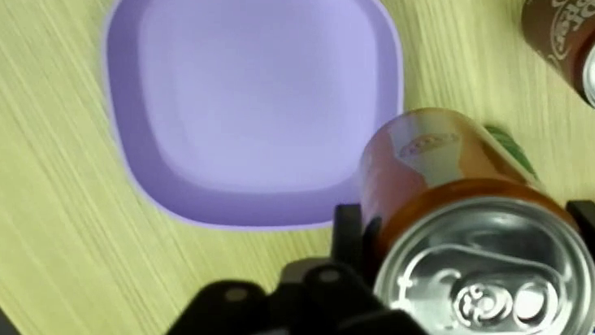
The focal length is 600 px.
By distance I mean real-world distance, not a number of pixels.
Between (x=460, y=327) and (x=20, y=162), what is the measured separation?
0.387 m

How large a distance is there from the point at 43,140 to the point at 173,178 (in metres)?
0.092

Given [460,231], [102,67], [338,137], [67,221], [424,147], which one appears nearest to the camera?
[460,231]

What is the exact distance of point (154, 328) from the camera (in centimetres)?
51.0

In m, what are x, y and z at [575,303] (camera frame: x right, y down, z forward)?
(0.065, 0.032, 0.132)

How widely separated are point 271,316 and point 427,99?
313 millimetres

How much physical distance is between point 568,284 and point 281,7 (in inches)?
11.31

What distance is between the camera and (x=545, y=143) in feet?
1.371

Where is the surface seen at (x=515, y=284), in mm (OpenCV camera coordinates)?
(50, 27, 131)

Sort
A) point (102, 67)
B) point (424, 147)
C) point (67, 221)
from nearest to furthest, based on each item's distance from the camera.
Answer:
point (424, 147)
point (102, 67)
point (67, 221)

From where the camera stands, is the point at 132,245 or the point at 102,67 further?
the point at 132,245

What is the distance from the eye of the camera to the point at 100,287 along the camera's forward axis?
0.490m

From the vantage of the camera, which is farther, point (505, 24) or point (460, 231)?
point (505, 24)

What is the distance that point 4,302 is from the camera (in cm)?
49.7

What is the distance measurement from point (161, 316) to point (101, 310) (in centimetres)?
4.7

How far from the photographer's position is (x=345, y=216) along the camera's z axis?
0.152 m

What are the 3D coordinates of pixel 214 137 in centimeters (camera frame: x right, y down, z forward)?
(-5.7, -2.1, 42.3)

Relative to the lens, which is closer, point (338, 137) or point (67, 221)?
point (338, 137)

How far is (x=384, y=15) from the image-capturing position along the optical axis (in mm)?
349

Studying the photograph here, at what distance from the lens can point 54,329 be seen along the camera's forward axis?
51.0cm

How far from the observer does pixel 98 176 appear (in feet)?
1.460

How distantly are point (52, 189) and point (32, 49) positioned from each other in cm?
10.4

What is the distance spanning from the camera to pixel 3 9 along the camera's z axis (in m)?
0.391
